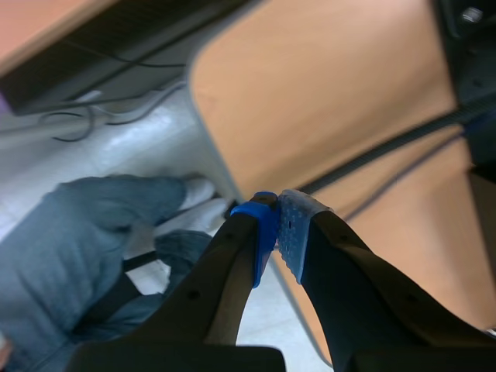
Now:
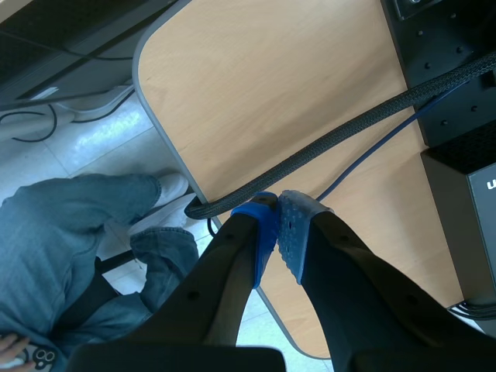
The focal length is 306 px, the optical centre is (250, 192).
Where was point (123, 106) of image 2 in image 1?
[155, 111]
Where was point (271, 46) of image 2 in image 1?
[321, 59]
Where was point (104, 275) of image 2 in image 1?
[127, 274]
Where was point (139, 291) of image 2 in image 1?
[162, 291]
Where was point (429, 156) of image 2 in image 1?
[476, 173]
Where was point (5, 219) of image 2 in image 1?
[44, 213]
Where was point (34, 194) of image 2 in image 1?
[72, 191]
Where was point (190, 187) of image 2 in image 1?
[216, 192]
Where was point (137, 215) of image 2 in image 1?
[162, 217]
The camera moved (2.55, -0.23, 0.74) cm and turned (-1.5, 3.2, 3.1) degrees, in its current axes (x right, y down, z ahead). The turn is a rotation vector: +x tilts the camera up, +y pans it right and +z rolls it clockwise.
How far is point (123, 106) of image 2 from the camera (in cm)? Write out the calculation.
In image 1: (155, 111)
Lens distortion: small
Without the rotation = (155, 111) rotated by (1.5, -3.2, -3.1) degrees = (131, 107)
Shift in x = 131 - 123 = 8 px, too small to triangulate
Depth by eye ≈ 99.8 cm
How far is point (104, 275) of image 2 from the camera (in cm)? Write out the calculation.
In image 1: (127, 274)
Lens distortion: small
Without the rotation = (127, 274) rotated by (1.5, -3.2, -3.1) degrees = (112, 274)
Shift in x = 112 - 104 = 8 px, too small to triangulate
Depth by eye ≈ 116.3 cm
